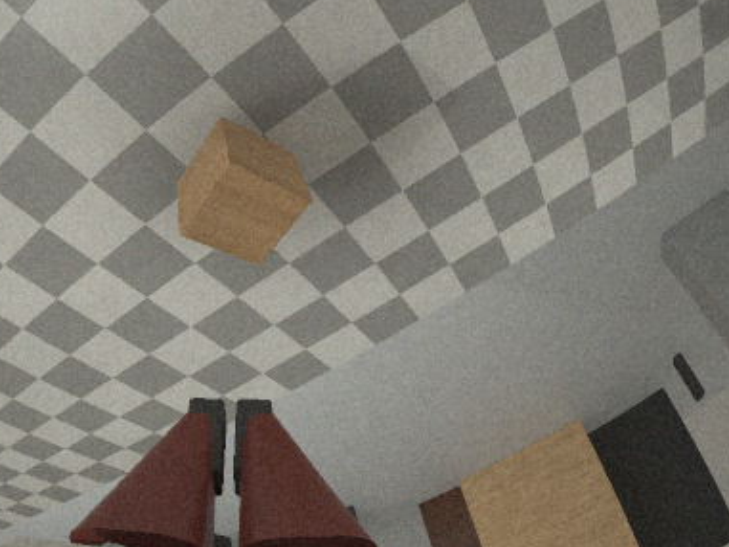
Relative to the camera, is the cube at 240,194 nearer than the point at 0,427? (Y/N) Y.
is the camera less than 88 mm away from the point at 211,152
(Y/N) N.
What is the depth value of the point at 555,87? Roughly 211 mm.
